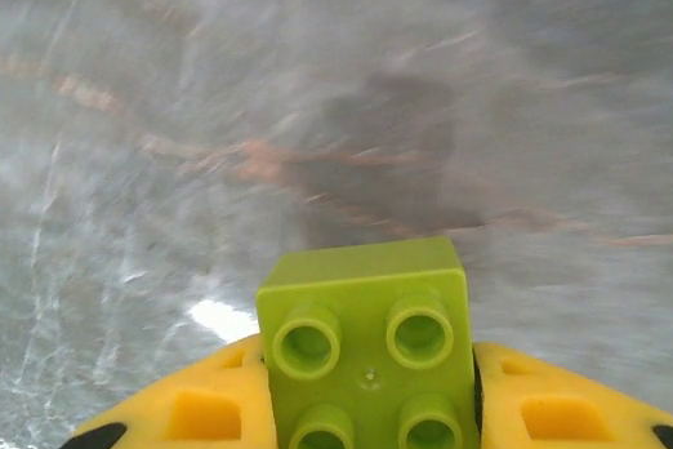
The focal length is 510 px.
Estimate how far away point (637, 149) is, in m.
0.118
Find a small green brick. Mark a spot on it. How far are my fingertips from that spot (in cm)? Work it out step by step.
Where the fingertips would meet: pixel (388, 368), depth ≈ 9.3 cm
Small green brick: pixel (365, 324), depth ≈ 7.3 cm
Forward = object depth − fingertip depth = 7.3 − 9.3 = -2.0 cm
Right of the fingertips ≈ -0.3 cm
Down from the fingertips ≈ -1.4 cm
Total distance = √(forward² + right² + down²) = √((-2.0)² + (-0.3)² + (-1.4)²) = 2.5 cm
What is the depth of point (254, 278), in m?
0.121
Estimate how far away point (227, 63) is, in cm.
11.6
